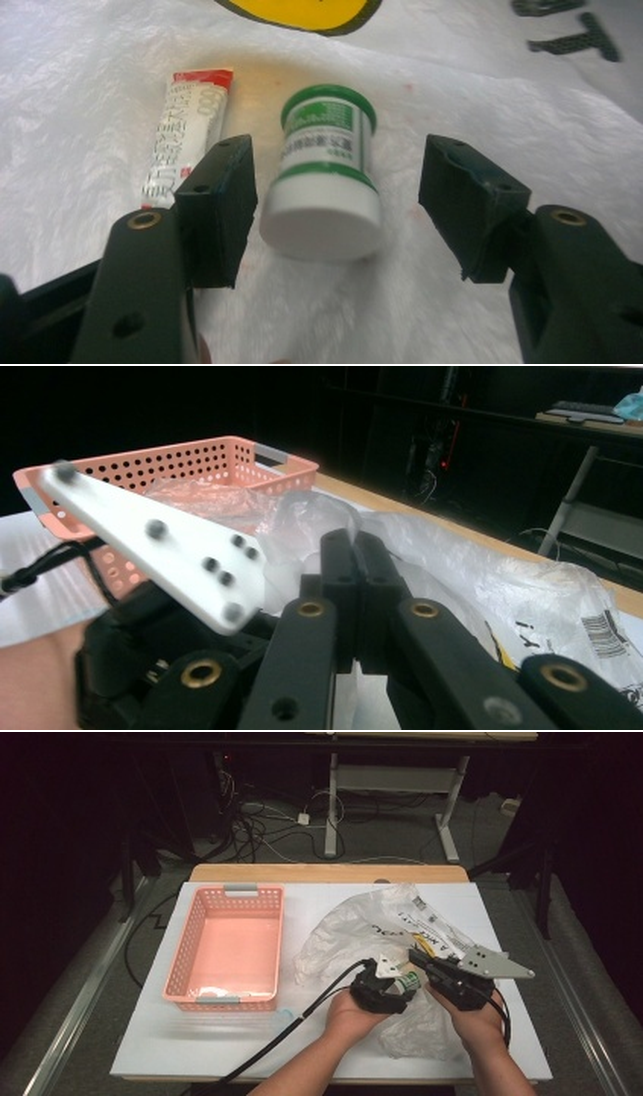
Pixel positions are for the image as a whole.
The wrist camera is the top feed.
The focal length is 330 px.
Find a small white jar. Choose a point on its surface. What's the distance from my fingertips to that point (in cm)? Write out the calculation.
Where the fingertips would meet: at (336, 167), depth ~ 10.8 cm
Small white jar: at (325, 182), depth ~ 9.7 cm
Ahead = object depth - fingertip depth = 9.7 - 10.8 = -1.1 cm
Right of the fingertips ~ -0.4 cm
Down from the fingertips ~ 0.5 cm
Distance = sqrt(ahead**2 + right**2 + down**2) = sqrt((-1.1)**2 + (-0.4)**2 + 0.5**2) = 1.3 cm
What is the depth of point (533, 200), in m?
0.147
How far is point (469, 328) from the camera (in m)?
0.114
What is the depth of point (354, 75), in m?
0.181
